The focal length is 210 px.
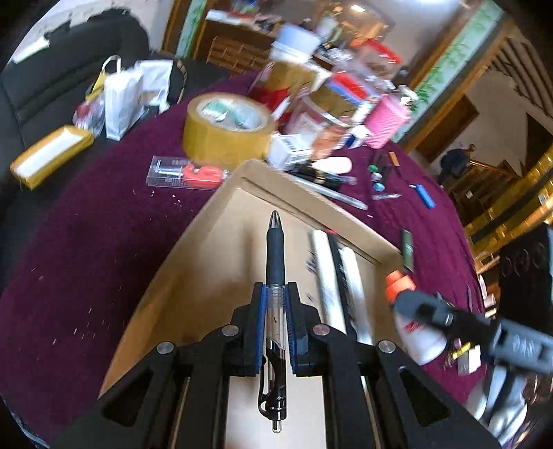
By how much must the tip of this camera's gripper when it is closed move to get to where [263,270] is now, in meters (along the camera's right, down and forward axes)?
(-0.010, -0.003, 0.046)

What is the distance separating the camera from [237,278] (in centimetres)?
16.3

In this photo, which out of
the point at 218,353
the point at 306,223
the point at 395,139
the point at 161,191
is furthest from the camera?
the point at 395,139

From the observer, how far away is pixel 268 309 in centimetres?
10.4

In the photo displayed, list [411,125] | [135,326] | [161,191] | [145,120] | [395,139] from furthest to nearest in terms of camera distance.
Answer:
[395,139] → [411,125] → [145,120] → [161,191] → [135,326]

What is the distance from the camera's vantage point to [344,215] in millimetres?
207

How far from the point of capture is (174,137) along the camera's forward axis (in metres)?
0.219

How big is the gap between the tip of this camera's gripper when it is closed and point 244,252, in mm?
57

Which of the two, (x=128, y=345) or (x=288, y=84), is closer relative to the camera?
(x=128, y=345)

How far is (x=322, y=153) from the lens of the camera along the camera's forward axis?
0.279 m

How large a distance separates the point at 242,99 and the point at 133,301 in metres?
0.257

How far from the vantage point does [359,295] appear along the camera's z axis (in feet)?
0.620

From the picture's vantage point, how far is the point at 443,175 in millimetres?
2408

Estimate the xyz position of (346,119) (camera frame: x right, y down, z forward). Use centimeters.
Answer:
(9.2, -14.6, 23.5)

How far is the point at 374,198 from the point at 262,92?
24.8 centimetres

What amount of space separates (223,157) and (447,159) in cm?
341.8

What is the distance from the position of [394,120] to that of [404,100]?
0.058m

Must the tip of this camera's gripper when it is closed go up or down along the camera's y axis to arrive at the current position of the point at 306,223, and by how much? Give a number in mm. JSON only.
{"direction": "up", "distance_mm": 44}

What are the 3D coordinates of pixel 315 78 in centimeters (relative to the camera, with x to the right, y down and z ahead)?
(5.7, -22.1, 24.3)

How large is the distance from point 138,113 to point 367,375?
916mm

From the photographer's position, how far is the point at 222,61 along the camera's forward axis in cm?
90.1

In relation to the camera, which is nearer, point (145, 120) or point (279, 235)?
point (279, 235)

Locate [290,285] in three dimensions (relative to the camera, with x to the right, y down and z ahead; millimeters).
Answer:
(8, 29, 113)

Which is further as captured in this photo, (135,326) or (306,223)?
(306,223)

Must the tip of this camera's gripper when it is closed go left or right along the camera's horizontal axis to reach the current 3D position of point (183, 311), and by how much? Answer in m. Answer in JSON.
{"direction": "left", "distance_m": 0.065}

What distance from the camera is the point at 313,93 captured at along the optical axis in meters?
0.232

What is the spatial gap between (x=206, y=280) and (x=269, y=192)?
10.6cm
